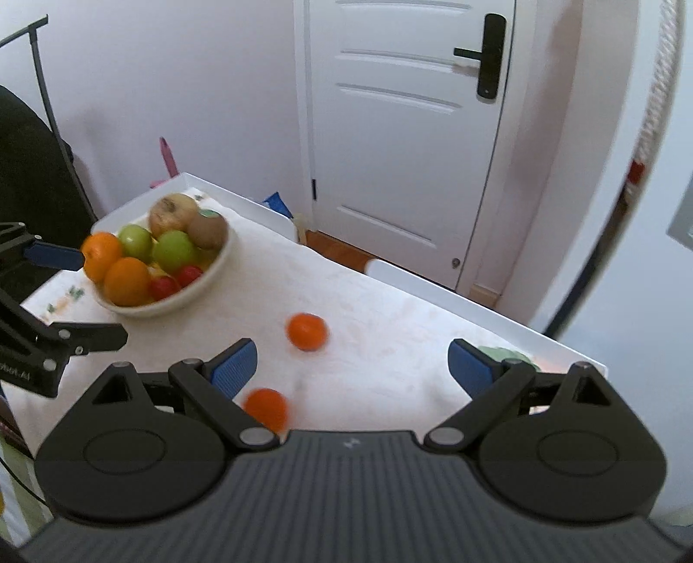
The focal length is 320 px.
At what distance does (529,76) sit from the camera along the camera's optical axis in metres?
0.70

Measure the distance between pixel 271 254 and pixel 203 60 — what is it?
2.798 ft

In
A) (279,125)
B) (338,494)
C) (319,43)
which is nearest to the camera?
(338,494)

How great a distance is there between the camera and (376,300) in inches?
13.05

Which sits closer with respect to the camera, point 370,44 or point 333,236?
point 370,44

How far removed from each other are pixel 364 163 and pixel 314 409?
114.1cm

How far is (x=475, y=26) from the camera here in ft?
2.31

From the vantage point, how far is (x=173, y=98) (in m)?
0.79

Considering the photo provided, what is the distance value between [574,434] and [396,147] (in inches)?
46.76

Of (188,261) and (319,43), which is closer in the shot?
(188,261)

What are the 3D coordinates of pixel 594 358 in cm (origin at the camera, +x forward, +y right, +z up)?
(24.1, 24.1, -9.1)

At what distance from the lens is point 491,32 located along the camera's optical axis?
0.68 metres

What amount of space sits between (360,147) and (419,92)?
0.35 metres

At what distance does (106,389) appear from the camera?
6.1cm

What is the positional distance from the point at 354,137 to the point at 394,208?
1.102 ft

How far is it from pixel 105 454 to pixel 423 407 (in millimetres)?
250

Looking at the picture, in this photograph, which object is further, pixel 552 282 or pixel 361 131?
pixel 361 131

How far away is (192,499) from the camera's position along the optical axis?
1.36 inches

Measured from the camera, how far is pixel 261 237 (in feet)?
1.34

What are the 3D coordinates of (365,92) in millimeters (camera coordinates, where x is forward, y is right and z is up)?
(1060, 58, 635)

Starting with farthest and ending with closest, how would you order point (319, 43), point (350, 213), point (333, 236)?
point (333, 236)
point (350, 213)
point (319, 43)

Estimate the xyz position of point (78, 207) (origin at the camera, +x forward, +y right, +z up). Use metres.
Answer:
(0.550, -0.641, 0.140)

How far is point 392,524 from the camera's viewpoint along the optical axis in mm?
33
